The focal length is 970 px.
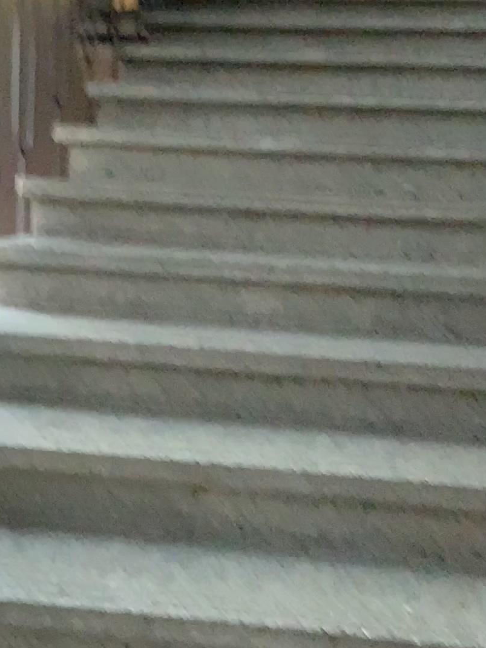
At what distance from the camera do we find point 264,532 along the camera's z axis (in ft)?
5.78

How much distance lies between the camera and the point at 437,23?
3.80 m

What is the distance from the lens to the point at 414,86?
327 cm

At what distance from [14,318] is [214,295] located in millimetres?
484

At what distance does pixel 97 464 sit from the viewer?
1784mm

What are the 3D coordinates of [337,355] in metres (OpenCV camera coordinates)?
(0.21, 0.07, 2.13)

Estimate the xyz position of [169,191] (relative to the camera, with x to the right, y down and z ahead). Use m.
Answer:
(-0.22, -0.39, 2.84)

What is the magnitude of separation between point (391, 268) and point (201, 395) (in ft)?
2.11

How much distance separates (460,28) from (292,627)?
9.41ft

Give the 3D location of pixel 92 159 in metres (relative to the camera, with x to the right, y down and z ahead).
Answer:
(-0.46, -0.50, 2.93)

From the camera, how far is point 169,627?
1497 mm

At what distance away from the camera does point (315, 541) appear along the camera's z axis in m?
1.76

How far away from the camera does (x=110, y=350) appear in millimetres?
2059

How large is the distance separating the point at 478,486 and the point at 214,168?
148cm

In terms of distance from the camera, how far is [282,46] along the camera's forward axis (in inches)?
144

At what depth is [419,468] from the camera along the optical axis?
1848 millimetres
